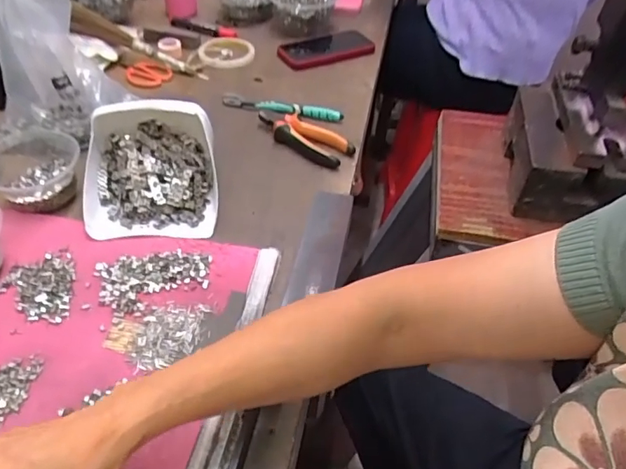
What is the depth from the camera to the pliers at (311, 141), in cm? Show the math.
Edges: (259, 111), (350, 156)
Actual span across the line of sight ~ 14.4 cm
Apparent span = sqrt((350 - 259)**2 + (156 - 111)**2) = 102 px
Focal length ~ 500 px
Distance from the camera = focal length * actual span / apparent span = 500 * 14.4 / 102 = 70.6 cm
